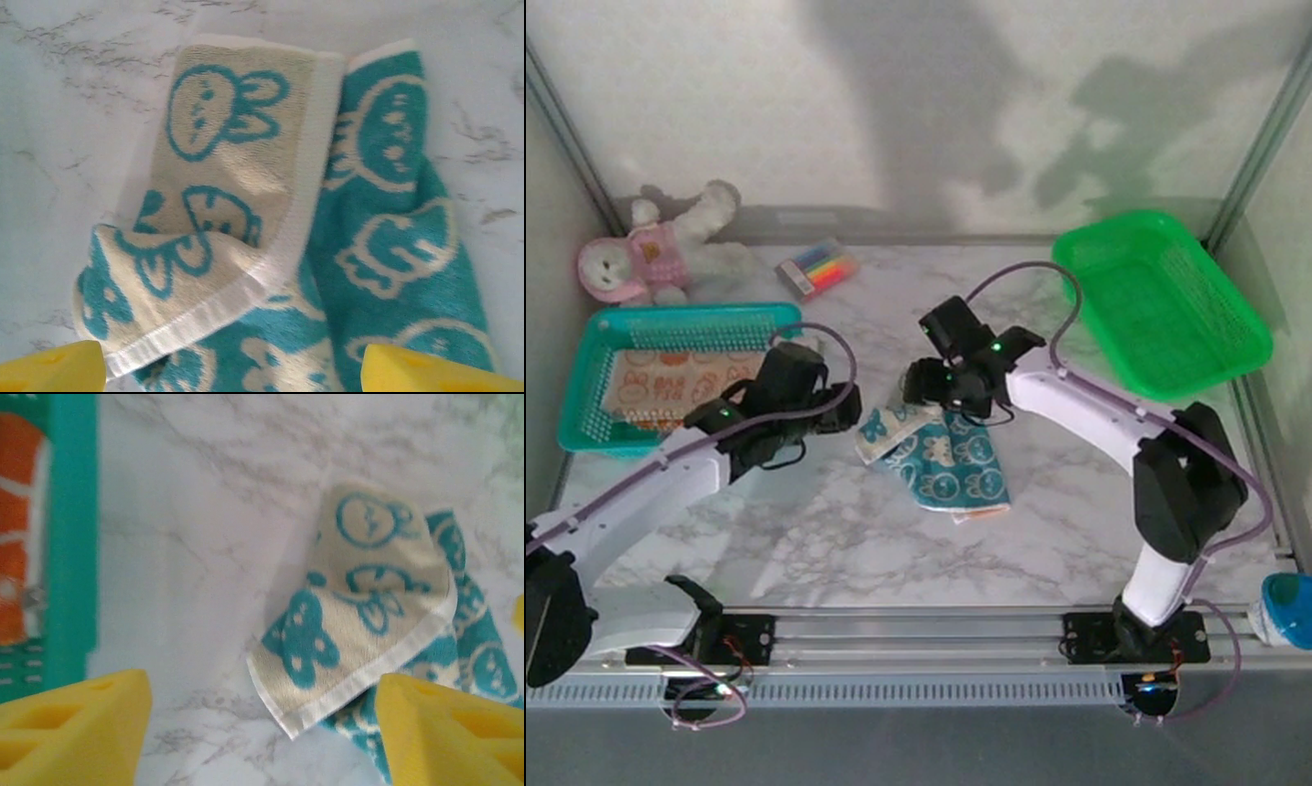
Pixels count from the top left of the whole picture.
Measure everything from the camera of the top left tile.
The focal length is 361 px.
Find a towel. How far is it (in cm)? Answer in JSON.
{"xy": [304, 229], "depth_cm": 14.5}
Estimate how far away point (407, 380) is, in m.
0.071
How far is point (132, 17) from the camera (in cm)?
21.3
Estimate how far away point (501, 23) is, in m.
0.157
